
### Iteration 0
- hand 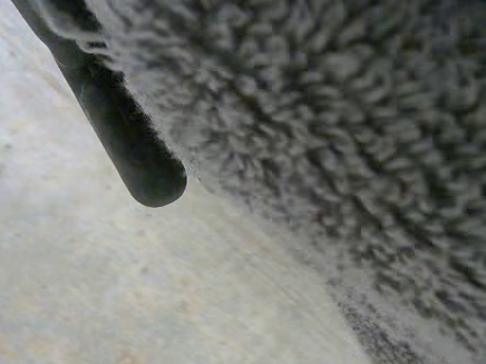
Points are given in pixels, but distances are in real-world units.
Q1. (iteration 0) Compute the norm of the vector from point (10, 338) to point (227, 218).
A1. 37.3 cm

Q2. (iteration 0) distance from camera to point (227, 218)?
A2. 75.1 cm


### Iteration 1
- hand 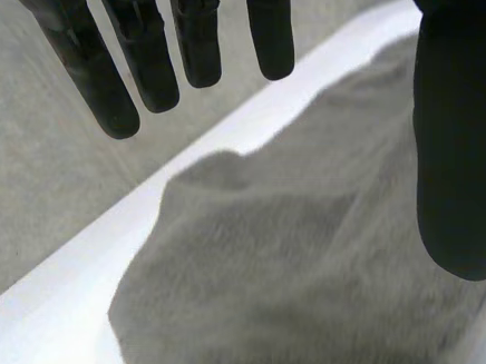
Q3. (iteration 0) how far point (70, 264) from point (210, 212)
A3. 23.5 cm

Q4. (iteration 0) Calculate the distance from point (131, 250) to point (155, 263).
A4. 4.2 cm

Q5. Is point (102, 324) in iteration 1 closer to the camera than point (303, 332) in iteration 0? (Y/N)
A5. Y

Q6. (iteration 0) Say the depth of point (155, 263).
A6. 71.3 cm

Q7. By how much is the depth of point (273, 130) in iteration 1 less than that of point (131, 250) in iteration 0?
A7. 9.4 cm

